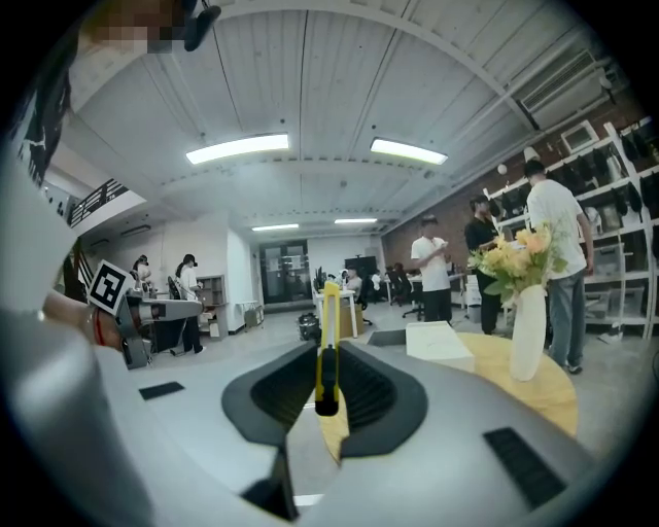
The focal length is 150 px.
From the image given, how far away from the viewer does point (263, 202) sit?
11.046ft

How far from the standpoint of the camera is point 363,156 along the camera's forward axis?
2.315m

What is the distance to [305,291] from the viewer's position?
16.800 ft

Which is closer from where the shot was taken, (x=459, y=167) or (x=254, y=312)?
(x=459, y=167)

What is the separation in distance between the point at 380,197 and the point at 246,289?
4512 mm

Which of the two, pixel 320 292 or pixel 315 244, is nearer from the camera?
pixel 320 292

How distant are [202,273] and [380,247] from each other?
5609 millimetres

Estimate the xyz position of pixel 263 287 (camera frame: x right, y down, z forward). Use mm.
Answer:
(-2307, 746, 4885)

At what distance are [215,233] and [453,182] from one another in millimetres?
5653

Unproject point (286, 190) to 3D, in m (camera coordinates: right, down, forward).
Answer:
(-0.987, -1.613, 3.098)

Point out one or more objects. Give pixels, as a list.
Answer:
- knife (331, 308)

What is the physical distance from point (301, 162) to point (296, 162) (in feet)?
0.280

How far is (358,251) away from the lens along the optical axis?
5624mm

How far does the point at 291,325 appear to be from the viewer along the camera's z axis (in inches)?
139.00

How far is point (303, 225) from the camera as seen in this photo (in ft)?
15.926

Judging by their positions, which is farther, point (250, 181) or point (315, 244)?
point (315, 244)

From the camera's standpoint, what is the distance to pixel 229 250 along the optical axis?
328.3 cm

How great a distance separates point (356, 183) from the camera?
3.140 meters
